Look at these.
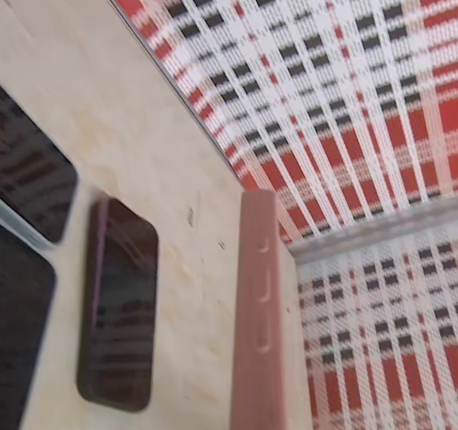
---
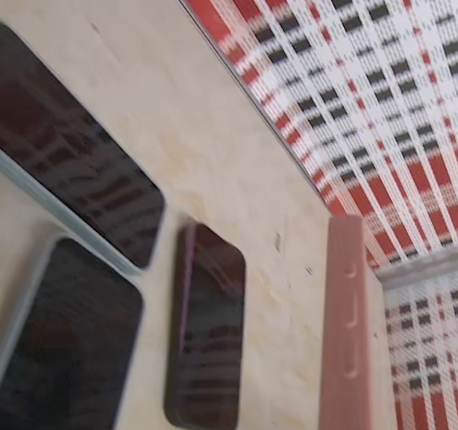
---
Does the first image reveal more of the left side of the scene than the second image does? no
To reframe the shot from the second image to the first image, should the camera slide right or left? right
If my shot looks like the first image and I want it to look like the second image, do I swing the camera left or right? left
